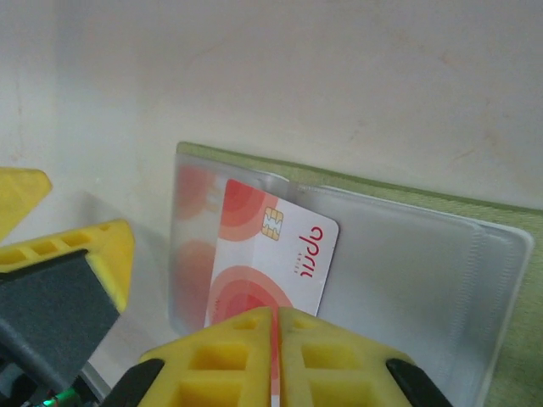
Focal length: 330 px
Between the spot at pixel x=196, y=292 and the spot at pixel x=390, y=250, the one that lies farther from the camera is the spot at pixel x=196, y=292.
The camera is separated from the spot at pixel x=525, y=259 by 8.9 cm.
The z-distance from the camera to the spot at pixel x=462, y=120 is 9.5 cm.
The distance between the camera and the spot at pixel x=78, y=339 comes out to 12.8 cm.
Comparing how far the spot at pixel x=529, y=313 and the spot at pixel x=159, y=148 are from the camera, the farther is the spot at pixel x=159, y=148.
